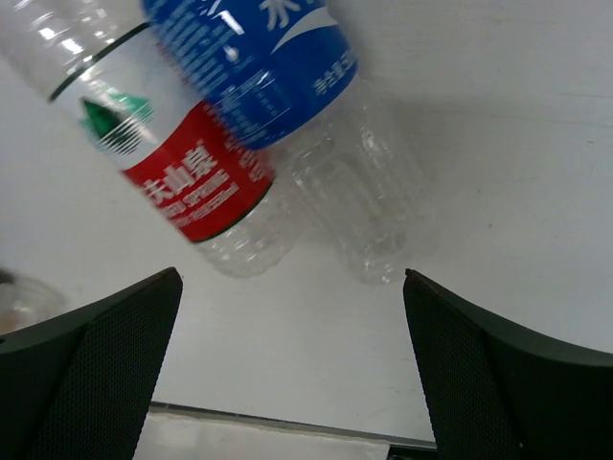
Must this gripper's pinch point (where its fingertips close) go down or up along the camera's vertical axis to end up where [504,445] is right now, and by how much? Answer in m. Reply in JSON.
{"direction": "down", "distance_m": 0.026}

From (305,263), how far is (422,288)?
155mm

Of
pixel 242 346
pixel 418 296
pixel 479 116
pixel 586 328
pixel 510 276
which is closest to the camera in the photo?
pixel 418 296

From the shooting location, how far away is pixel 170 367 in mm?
402

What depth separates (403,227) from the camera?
24.4cm

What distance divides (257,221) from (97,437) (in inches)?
4.80

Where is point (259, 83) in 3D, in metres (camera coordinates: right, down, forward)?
(-0.018, -0.056, 0.137)

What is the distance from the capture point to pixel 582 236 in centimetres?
23.1

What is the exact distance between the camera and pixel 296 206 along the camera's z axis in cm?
24.4

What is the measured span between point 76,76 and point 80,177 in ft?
0.41

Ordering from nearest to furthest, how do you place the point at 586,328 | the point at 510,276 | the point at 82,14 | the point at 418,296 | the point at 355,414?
the point at 418,296, the point at 82,14, the point at 510,276, the point at 586,328, the point at 355,414

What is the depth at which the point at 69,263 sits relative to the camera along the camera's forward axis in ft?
1.02

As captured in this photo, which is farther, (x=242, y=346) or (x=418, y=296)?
(x=242, y=346)

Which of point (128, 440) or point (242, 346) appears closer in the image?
point (128, 440)

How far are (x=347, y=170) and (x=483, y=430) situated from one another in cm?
16.3

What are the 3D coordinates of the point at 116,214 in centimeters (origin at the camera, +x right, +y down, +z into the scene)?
(-13.7, -1.6, 26.9)

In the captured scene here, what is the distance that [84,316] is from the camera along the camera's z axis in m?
0.10

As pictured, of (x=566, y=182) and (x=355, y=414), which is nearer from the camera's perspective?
(x=566, y=182)

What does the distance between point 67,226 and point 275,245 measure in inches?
7.06

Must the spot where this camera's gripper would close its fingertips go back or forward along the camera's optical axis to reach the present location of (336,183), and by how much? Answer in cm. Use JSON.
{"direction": "forward", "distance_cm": 8.0}

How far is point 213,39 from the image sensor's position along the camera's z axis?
13.1 centimetres

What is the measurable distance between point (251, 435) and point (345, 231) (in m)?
0.36

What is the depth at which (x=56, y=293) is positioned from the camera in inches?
13.46

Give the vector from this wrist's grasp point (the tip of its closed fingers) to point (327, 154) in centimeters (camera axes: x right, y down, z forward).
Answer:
(1.8, -6.3, 6.8)

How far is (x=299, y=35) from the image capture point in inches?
5.28

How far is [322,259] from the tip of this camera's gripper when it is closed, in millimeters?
123

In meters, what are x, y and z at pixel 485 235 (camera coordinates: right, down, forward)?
(0.115, 0.000, 0.240)
